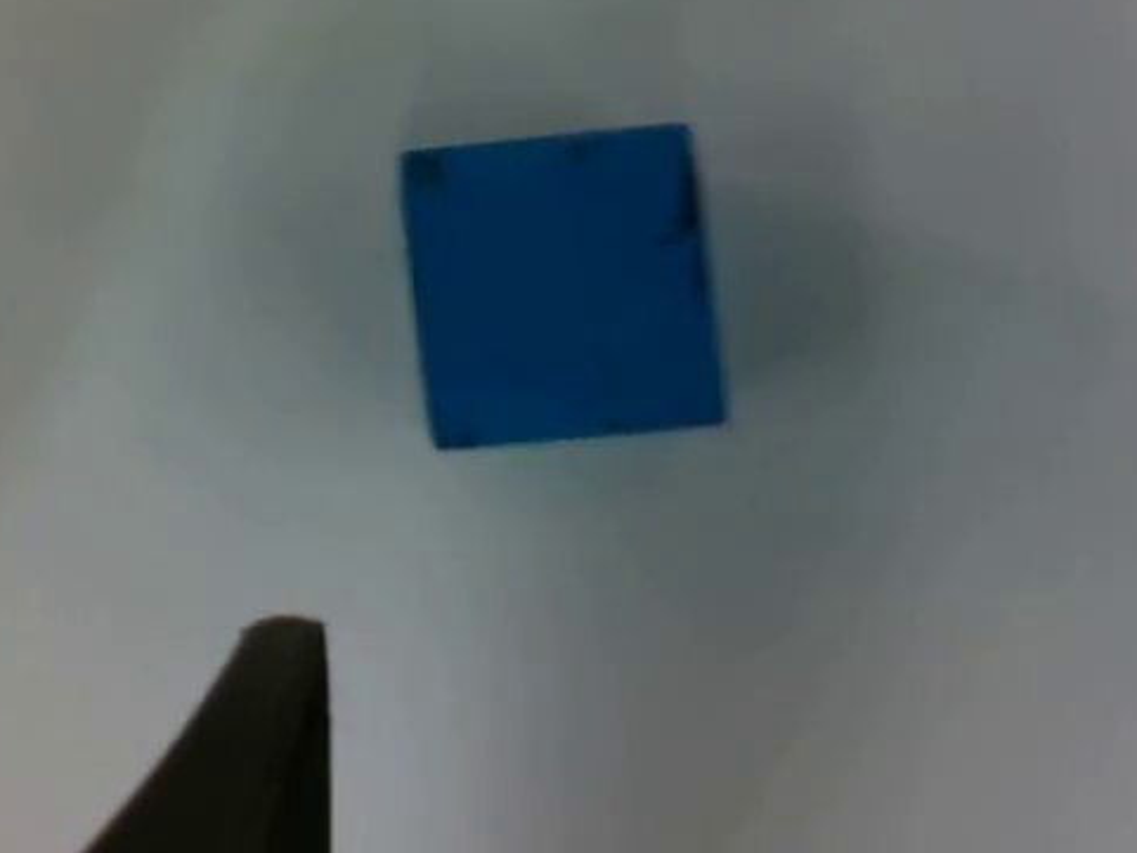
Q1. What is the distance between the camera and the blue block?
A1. 23.2 centimetres.

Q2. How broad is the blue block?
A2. 4.8 centimetres.

